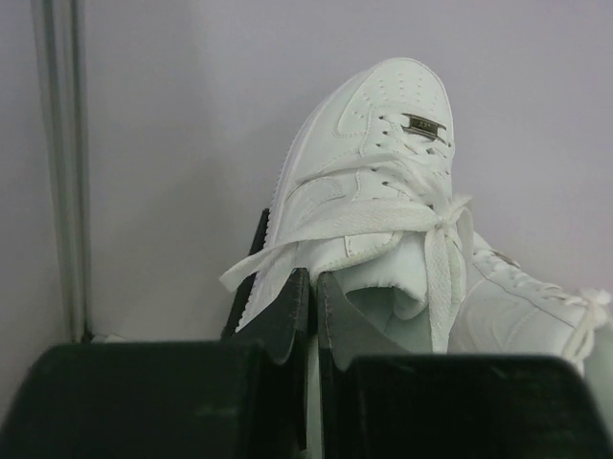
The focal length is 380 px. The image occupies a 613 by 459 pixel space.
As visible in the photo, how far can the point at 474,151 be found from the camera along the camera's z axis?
0.37 metres

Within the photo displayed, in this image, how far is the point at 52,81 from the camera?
0.38 metres

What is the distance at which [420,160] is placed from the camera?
0.17 m

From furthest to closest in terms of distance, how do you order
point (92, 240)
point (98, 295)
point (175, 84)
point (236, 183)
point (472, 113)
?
point (98, 295) > point (92, 240) > point (236, 183) > point (175, 84) > point (472, 113)

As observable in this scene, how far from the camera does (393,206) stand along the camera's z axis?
140 millimetres

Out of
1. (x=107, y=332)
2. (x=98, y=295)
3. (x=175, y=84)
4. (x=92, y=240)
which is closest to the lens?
(x=175, y=84)

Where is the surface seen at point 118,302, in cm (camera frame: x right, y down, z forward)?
(-32.5, 12.2, 62.5)

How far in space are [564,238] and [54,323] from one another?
0.71m

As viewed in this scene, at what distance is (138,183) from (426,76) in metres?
0.39

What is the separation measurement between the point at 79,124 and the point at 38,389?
0.49 meters

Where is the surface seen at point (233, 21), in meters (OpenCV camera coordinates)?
(-0.073, -0.196, 0.348)

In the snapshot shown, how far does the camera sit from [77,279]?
0.58 meters

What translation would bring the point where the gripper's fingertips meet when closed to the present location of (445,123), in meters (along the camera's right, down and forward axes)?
(0.071, -0.076, 0.051)

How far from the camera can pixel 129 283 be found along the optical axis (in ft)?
1.94

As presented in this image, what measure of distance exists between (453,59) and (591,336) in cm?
24.7

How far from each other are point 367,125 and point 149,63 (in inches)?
11.82

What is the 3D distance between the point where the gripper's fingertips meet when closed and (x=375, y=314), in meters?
0.04

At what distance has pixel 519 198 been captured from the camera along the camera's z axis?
393 millimetres

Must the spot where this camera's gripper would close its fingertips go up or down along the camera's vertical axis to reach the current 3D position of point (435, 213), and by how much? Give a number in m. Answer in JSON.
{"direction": "up", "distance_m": 0.025}

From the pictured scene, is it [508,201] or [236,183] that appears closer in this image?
[508,201]

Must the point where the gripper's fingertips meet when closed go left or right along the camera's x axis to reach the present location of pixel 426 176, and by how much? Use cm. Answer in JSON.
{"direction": "right", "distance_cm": 4.7}

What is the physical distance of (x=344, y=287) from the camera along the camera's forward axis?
139mm

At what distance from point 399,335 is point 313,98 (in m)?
0.28

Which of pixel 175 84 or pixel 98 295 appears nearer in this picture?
pixel 175 84

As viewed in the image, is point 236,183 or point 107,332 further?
point 107,332

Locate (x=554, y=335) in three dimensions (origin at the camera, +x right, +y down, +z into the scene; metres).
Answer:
(0.136, 0.059, 0.207)

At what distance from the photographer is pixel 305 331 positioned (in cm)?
8.9
